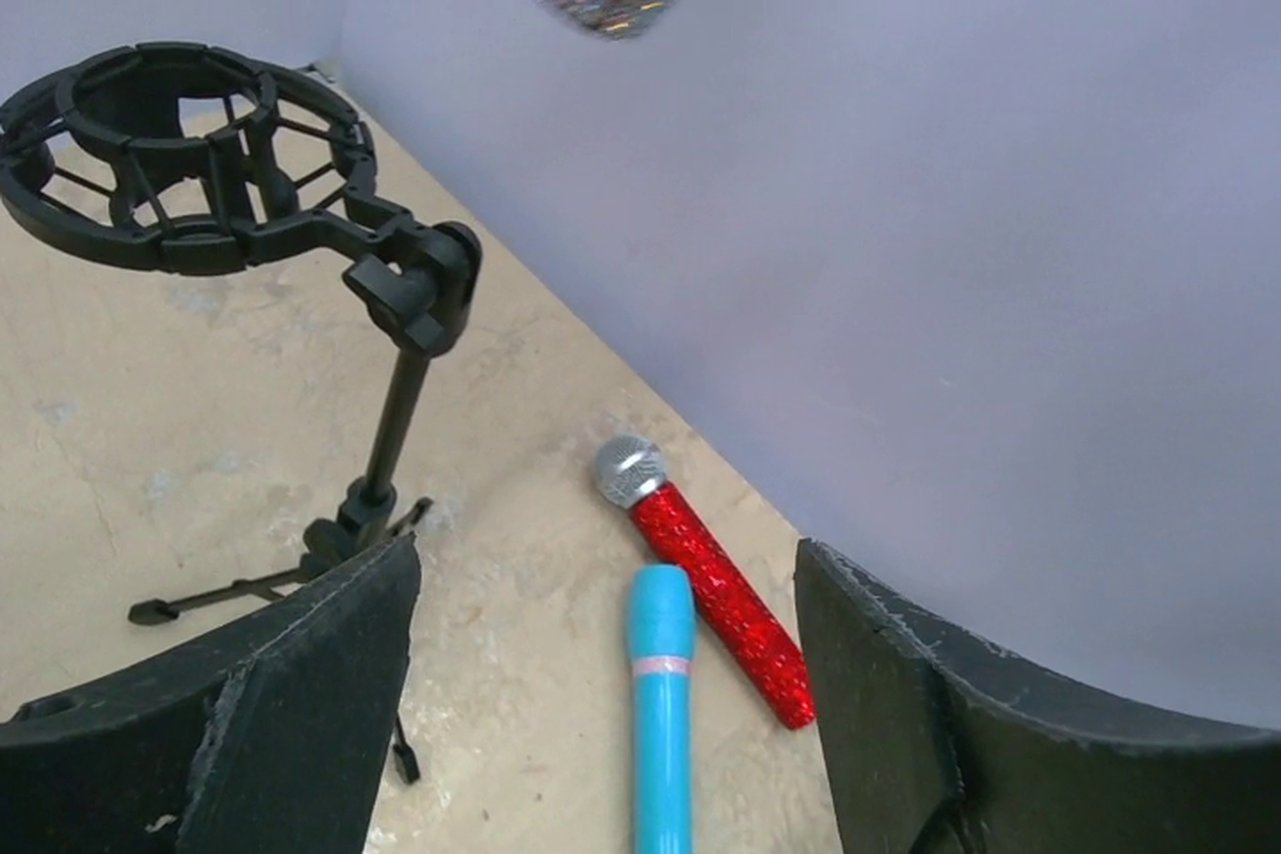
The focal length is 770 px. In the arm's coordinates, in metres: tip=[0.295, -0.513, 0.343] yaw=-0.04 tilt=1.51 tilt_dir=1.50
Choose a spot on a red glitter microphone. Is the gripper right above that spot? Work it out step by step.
Red glitter microphone: at (637, 488)
Spot straight below the gripper: (368, 841)
Offset right in the picture ~ 0.128 m
Offset up in the picture ~ 0.220 m
Picture right, in the arm's axes = (cos(yaw), sin(yaw)) = (cos(-0.04), sin(-0.04)) = (0.999, -0.040)
Picture up, in the arm's axes = (-sin(yaw), cos(yaw)) = (0.040, 0.999)
Move = offset right * picture right + offset up * picture up = 0.128 * (0.999, -0.040) + 0.220 * (0.040, 0.999) = (0.137, 0.215) m
New position = tip + move = (0.295, -0.513) + (0.137, 0.215) = (0.432, -0.298) m
Distance to move = sqrt(0.137**2 + 0.215**2) = 0.255 m
Lined up (within 0.02 m)? 0.255 >= 0.02, so no
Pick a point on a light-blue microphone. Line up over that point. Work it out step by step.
Light-blue microphone: at (664, 621)
Spot straight below the gripper: (368, 841)
Offset right in the picture ~ 0.148 m
Offset up in the picture ~ 0.127 m
Picture right, in the arm's axes = (cos(yaw), sin(yaw)) = (cos(-0.04), sin(-0.04)) = (0.999, -0.040)
Picture up, in the arm's axes = (-sin(yaw), cos(yaw)) = (0.040, 0.999)
Move = offset right * picture right + offset up * picture up = 0.148 * (0.999, -0.040) + 0.127 * (0.040, 0.999) = (0.153, 0.121) m
New position = tip + move = (0.295, -0.513) + (0.153, 0.121) = (0.448, -0.392) m
Distance to move = sqrt(0.153**2 + 0.121**2) = 0.195 m
Lined up already (within 0.02 m)? 0.195 >= 0.02, so no
